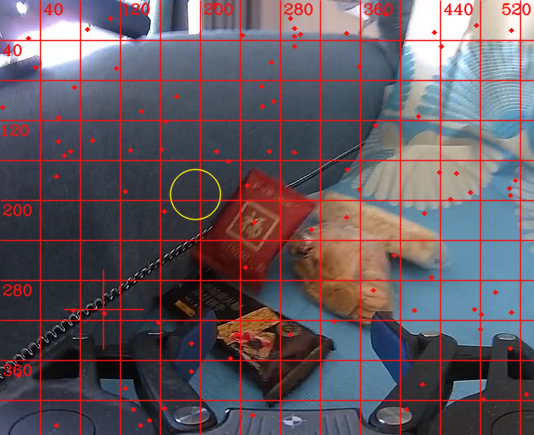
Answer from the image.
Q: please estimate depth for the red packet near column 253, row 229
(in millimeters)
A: 241 mm or so.
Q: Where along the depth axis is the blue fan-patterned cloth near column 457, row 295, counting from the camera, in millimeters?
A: The depth is 242 mm.
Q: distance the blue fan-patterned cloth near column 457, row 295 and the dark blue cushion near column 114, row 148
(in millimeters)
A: Close to 268 mm.
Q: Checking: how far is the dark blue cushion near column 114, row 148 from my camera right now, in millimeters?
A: Looks like 172 mm.
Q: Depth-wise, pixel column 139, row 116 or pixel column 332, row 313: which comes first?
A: It looks like pixel column 139, row 116 is nearer.
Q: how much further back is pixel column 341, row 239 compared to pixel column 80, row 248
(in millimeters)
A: 68 mm behind.
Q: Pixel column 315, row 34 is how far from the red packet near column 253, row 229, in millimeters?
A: It's about 297 mm.
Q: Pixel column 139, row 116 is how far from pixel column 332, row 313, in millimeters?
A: Just about 180 mm.
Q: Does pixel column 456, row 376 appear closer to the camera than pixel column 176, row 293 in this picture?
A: Yes
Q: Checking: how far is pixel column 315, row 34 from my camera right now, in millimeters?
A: Its depth is about 395 mm.
